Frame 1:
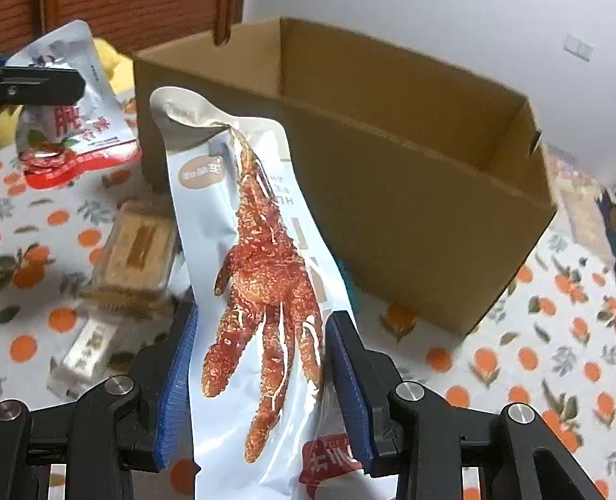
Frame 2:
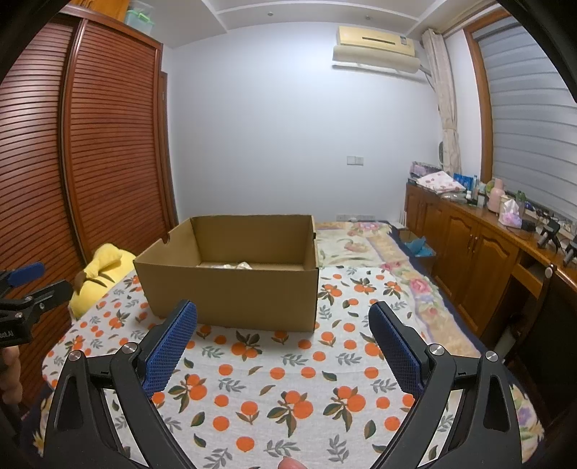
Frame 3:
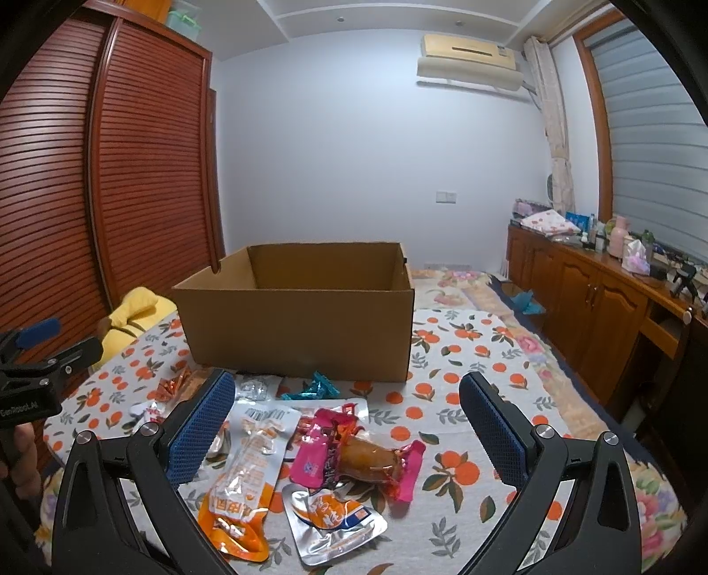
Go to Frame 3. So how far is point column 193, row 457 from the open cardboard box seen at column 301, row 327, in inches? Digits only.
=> 9.2
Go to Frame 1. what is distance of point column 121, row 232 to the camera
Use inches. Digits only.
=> 9.9
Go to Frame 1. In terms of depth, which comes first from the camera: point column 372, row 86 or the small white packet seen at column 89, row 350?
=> small white packet seen at column 89, row 350
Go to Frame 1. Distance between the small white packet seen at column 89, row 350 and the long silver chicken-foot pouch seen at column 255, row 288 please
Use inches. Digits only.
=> 5.4
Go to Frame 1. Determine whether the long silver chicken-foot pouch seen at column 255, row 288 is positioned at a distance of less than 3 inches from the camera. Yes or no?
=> No.
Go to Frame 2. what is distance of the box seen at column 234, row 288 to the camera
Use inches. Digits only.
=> 12.0
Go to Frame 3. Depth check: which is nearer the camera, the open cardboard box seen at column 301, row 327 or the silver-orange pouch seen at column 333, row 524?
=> silver-orange pouch
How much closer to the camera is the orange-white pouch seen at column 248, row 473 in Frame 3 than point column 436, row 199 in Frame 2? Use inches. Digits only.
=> 50.9
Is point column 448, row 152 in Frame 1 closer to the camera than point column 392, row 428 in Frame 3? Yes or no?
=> No.
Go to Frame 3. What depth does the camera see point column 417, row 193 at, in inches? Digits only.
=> 79.6
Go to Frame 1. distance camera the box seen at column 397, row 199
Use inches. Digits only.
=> 8.6
